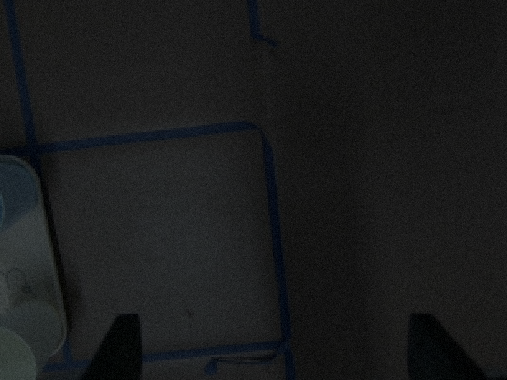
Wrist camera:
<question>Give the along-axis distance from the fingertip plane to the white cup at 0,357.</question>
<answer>Close to 26.6 cm.</answer>
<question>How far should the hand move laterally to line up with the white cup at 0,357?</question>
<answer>Should be 26.4 cm left.</answer>
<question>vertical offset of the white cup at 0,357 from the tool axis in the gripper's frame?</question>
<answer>Looks like 17.1 cm down.</answer>
